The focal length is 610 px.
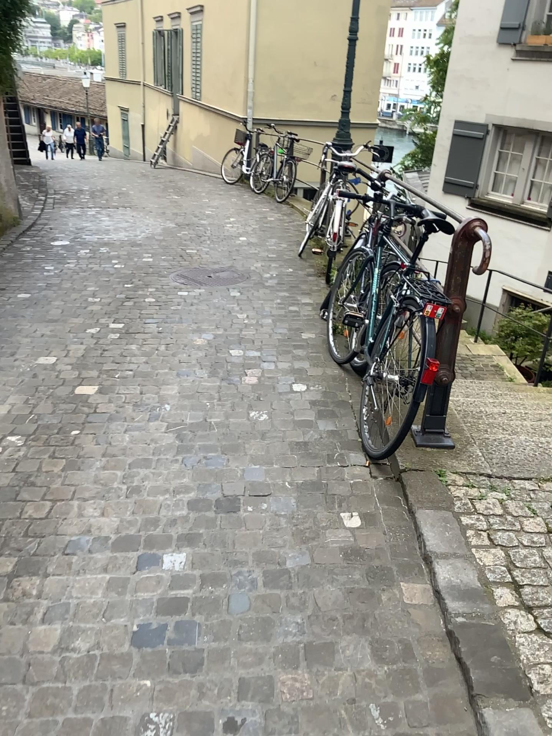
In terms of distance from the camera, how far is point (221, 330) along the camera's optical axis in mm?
4109

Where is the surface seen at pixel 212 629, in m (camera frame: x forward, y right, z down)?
(1.74, -0.18, 0.77)

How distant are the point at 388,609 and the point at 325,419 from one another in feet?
3.98

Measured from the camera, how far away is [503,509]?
223cm

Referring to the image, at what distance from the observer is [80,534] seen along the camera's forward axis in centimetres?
212

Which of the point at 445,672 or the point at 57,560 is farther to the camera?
the point at 57,560

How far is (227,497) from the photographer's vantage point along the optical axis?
2.34 meters

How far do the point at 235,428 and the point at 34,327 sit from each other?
1.95 m

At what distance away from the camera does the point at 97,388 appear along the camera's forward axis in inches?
127

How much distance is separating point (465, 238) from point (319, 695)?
1639 mm

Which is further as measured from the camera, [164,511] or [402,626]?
[164,511]

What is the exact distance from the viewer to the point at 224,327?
4164 millimetres

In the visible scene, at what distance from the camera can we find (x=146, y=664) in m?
1.64

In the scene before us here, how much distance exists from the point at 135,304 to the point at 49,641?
10.3 ft

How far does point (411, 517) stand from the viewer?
2.21 metres

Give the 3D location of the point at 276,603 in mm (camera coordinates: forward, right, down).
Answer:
(1836, 3, 735)

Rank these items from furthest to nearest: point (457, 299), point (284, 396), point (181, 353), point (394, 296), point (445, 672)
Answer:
point (181, 353)
point (284, 396)
point (394, 296)
point (457, 299)
point (445, 672)

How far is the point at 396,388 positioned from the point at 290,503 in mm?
725

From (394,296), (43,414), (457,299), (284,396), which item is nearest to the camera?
(457,299)

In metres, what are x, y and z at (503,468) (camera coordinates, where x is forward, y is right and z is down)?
(2.49, 0.93, 0.44)

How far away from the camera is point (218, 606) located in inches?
71.7

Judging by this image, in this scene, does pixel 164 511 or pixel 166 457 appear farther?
pixel 166 457

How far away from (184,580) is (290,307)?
2970mm
